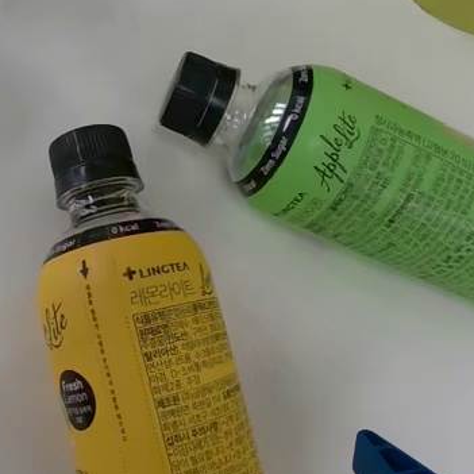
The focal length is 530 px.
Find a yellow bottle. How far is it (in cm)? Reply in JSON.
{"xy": [170, 446], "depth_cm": 16.0}
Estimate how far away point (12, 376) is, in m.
0.211
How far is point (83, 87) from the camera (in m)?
0.234
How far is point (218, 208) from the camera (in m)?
0.244
